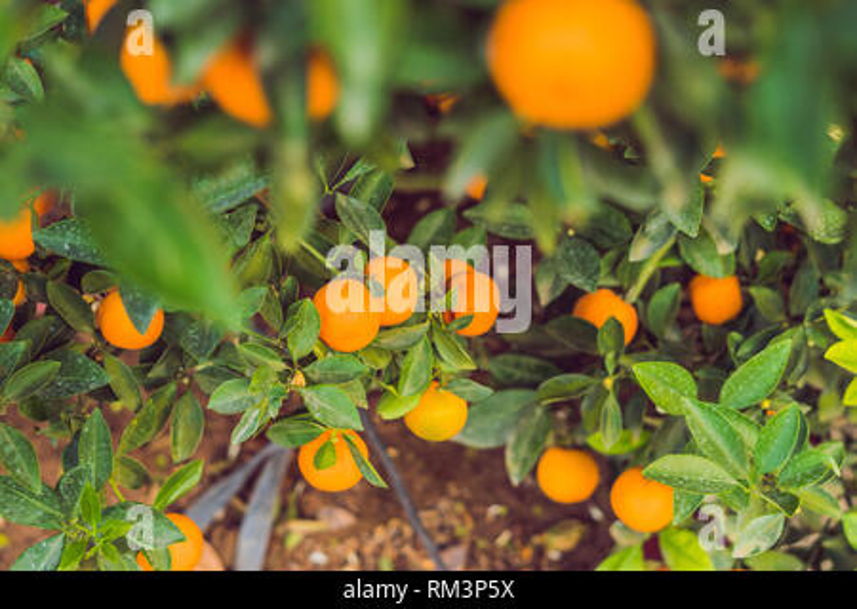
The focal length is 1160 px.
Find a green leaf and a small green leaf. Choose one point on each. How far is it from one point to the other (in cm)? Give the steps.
Green leaf: pixel (690, 474), depth ≈ 75.5 cm
Small green leaf: pixel (757, 377), depth ≈ 78.4 cm
Difference across the image ≈ 8.0 cm
Depth difference = 78.4 − 75.5 = 2.9 cm
Total distance = √(difference across the image² + depth difference²) = √(8.0² + 2.9²) = 8.5 cm
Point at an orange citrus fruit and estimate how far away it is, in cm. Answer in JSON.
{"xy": [239, 84], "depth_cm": 48.6}
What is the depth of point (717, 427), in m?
0.74
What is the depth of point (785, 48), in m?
0.46
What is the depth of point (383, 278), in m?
0.74
